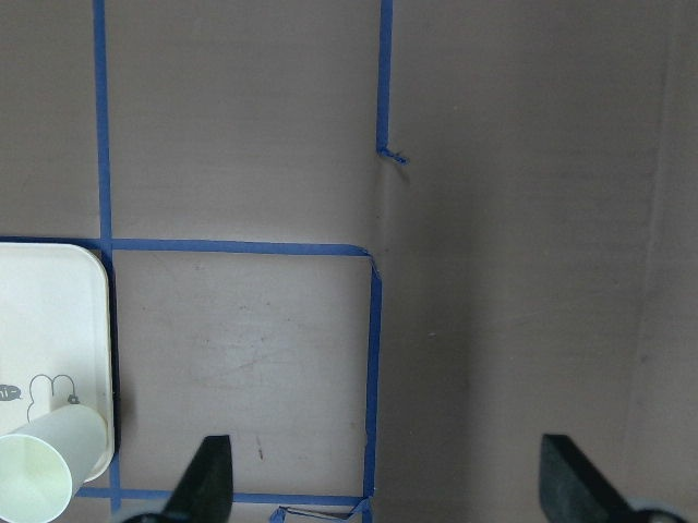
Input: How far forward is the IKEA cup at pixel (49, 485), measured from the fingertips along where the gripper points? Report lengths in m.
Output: 0.251 m
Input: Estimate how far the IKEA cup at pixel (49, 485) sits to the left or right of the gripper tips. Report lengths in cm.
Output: 27.3 cm left
